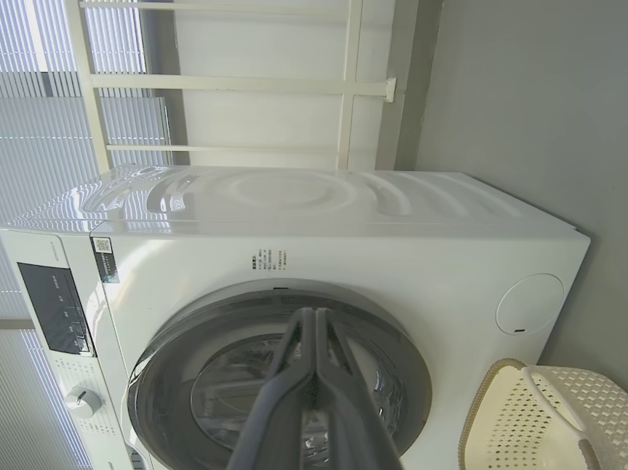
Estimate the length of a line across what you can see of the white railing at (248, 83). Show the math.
Actual size ≈ 92.1 cm
Edges: (80, 86), (394, 81)
Size in pixels = √((394 - 80)² + (86 - 81)²) = 314 px
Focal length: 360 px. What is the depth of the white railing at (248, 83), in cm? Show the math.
Depth = focal length × actual size / size in pixels = 360 × 92.1 / 314 = 105.6 cm
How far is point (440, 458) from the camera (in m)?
0.668
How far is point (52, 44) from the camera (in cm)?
100.2
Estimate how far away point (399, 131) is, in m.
1.134
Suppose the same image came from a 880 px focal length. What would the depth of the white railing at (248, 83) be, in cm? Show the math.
Depth = focal length × actual size / size in pixels = 880 × 92.1 / 314 = 258.1 cm
